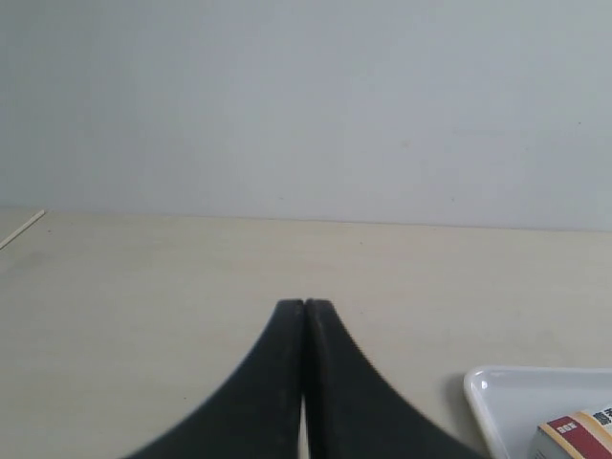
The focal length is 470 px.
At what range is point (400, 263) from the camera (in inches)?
23.50

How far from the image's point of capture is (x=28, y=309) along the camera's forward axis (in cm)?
48.2

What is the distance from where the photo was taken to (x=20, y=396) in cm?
37.8

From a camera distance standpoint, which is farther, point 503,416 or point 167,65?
point 167,65

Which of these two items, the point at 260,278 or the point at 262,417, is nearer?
the point at 262,417

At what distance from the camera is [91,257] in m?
0.582

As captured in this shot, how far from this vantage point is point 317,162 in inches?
26.10

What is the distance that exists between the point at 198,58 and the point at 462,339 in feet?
1.478

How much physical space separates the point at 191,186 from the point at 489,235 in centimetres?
43.5

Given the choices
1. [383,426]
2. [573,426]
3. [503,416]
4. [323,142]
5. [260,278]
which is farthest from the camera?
[323,142]

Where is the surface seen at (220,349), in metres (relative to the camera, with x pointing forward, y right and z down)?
(0.435, -0.077, 0.130)

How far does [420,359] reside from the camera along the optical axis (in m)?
0.433

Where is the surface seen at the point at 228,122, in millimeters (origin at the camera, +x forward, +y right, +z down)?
(638, -103, -116)

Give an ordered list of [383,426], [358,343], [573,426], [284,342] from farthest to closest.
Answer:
[358,343] → [573,426] → [284,342] → [383,426]

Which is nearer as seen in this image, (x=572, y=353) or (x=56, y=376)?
(x=56, y=376)

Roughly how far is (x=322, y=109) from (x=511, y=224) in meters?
0.333

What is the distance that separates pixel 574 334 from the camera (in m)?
0.479

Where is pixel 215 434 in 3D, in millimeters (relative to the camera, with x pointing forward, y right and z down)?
(63, -12, 30)

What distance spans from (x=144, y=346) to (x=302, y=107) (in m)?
0.355

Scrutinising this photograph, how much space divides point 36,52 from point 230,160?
0.273m

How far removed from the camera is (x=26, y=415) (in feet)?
1.182

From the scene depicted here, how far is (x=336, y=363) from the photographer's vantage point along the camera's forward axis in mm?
85

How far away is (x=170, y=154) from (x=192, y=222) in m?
0.103
